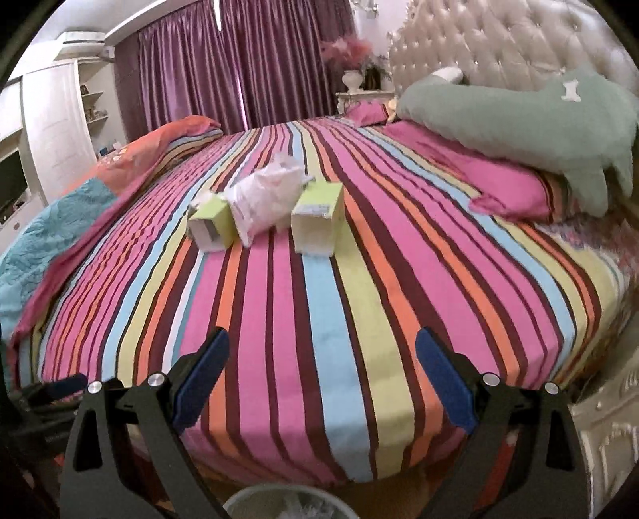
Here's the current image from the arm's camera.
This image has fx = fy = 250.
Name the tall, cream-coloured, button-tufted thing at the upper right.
A padded headboard
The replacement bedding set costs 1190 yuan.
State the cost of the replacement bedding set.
The replacement bedding set costs 1190 yuan.
Find the depth of the pink pillow seen at (507,188). I need it in millimetres. Number only.
302
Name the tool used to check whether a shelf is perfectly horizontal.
A spirit level
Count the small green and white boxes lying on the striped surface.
There are two boxes.
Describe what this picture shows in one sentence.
A gripper faces a bed with a colourful striped cover, with two small boxes and a crumpled white bag lying on it, in a room with purple curtains.
